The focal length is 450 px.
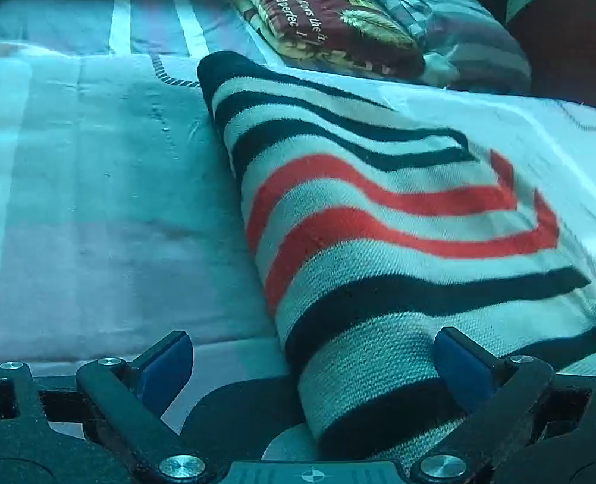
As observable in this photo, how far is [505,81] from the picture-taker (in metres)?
1.388

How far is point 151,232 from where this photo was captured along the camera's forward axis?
22.2 centimetres

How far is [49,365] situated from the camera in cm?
15.4

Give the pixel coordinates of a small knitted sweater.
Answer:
[391,232]

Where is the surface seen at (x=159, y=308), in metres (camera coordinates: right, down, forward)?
(-0.063, 0.030, 0.194)

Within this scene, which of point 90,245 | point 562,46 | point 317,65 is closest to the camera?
point 90,245

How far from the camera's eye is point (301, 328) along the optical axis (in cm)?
16.8

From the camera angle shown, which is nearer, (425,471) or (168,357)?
(425,471)

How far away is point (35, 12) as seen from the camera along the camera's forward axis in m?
0.960

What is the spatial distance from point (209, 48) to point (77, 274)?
3.323ft

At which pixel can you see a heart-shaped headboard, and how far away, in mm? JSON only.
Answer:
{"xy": [576, 35], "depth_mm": 1380}

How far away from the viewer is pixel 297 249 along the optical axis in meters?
0.179

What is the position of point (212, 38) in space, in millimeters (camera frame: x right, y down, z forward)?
(-236, -550, 1101)

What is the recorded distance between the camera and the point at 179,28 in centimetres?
110.4

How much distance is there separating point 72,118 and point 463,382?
10.45 inches

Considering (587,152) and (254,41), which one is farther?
(254,41)

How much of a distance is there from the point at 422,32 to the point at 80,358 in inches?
58.24

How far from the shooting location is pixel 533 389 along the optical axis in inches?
3.25

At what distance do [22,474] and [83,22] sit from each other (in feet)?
4.091
